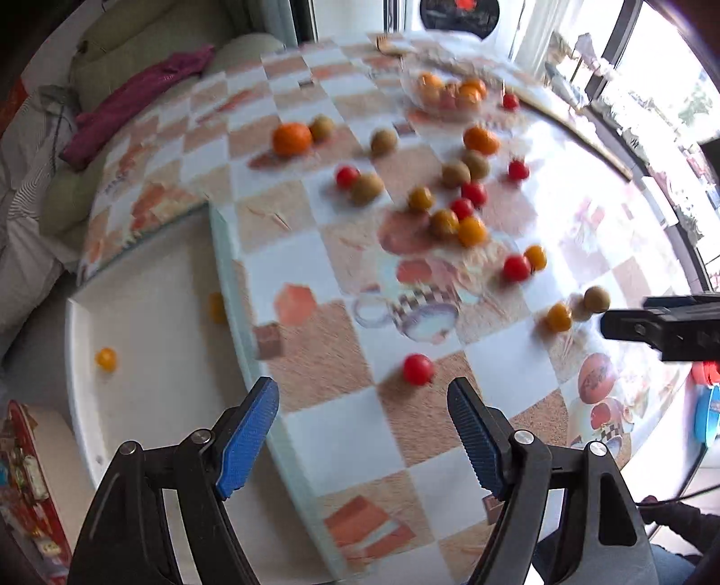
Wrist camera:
The distance from the camera to the point at (390, 520) comes out to 147 millimeters.
The camera depth at the bench located at (315, 369) is 181 millimeters.
The estimated depth of the point at (234, 129) from the camera is 261 millimeters.
The white tray located at (149, 315) sits 191 millimeters from the camera.
Along the camera's viewing axis, the point at (461, 416) is 94 millimeters out.
The distance from the camera to the point at (301, 354) is 184 millimeters.
From the lens, the point at (580, 414) is about 159 millimeters away.
